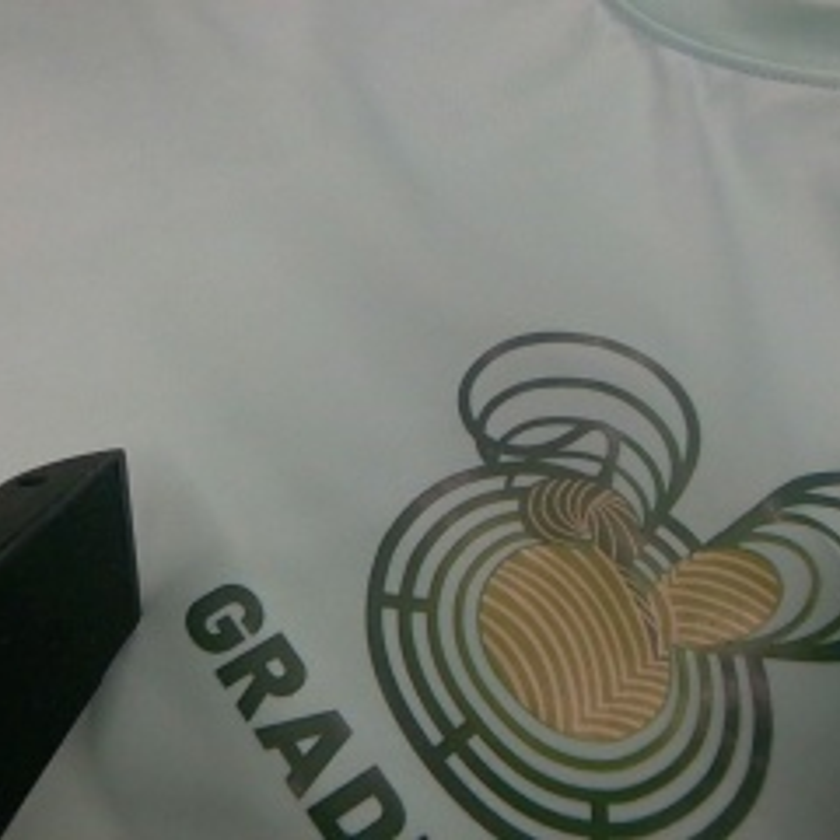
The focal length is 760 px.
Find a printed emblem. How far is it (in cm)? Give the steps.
Location: (579, 628)
Endpoints: (404, 513), (768, 694)
Span in pixels = sqrt((768 - 404)^2 + (694 - 513)^2) = 407 px
Real span: about 4.9 cm
Depth = focal length * real span / span in pixels = 760 * 4.9 / 407 = 9.1 cm
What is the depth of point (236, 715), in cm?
8.8
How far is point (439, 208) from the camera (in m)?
0.125
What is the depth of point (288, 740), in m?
0.087
